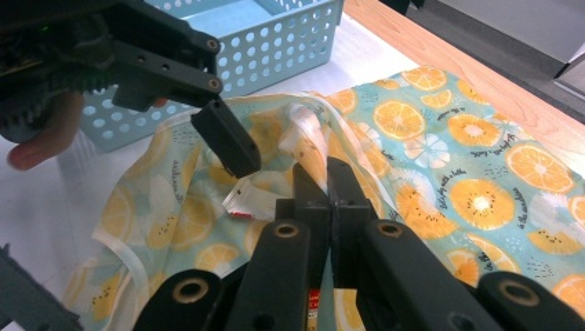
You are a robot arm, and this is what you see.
<question>So how far away from us is the point at (130, 98) in this picture, in cm? Number only.</question>
<answer>15.2</answer>
<question>Estimate depth: the blue basket at (276, 42). I need it in cm. Number only.</question>
<answer>29.4</answer>
<question>Who is nearer to the camera, the point at (151, 264) or the fruit-print bag at (442, 159)?</question>
<answer>point at (151, 264)</answer>
<question>What's the camera depth reading for the point at (507, 25), in cm? Number only.</question>
<answer>135.9</answer>
